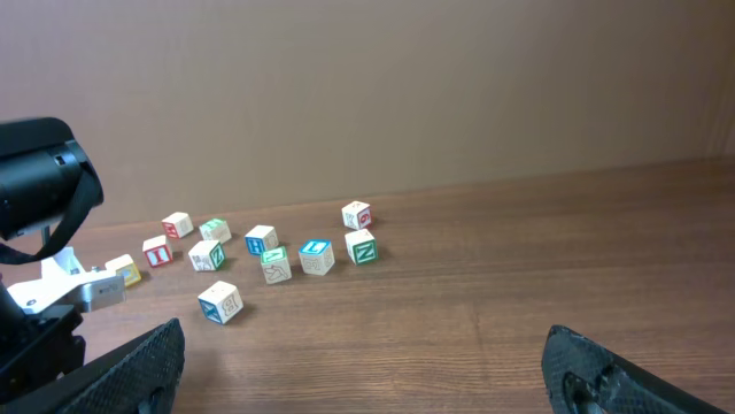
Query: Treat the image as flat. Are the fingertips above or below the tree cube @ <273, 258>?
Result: below
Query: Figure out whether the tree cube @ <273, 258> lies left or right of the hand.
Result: left
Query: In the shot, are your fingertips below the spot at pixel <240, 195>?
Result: yes
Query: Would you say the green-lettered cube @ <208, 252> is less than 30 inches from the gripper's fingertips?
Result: yes
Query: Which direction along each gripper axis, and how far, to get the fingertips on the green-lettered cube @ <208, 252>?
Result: 204 millimetres to the left, 183 millimetres down, 339 millimetres forward
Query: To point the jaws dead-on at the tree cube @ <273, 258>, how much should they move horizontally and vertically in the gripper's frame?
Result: 109 millimetres to the left, 169 millimetres down
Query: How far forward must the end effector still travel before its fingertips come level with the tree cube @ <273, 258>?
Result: 305 millimetres
